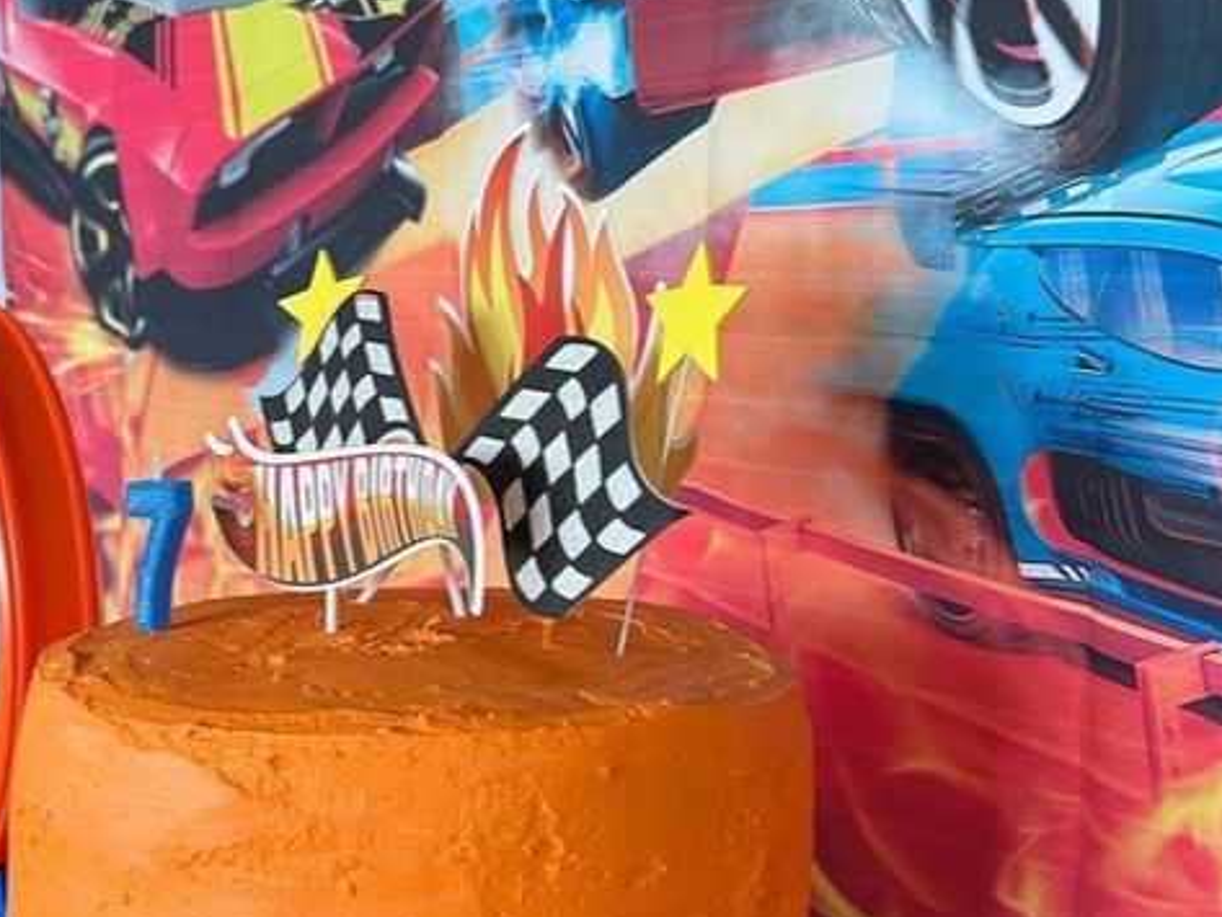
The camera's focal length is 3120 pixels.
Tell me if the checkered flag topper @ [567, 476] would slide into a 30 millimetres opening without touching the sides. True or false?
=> False
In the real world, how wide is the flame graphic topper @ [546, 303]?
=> 73 millimetres
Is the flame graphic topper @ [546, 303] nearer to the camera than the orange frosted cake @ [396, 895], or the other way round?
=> The orange frosted cake
